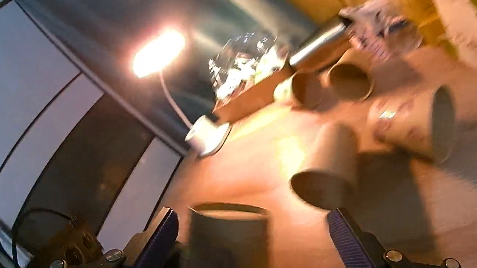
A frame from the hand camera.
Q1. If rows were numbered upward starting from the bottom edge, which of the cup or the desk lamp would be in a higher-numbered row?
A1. The desk lamp.

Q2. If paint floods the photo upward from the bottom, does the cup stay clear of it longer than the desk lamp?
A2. No.

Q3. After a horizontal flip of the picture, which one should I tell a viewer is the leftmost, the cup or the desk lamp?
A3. The cup.

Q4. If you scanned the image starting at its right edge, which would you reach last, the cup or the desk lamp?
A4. The desk lamp.

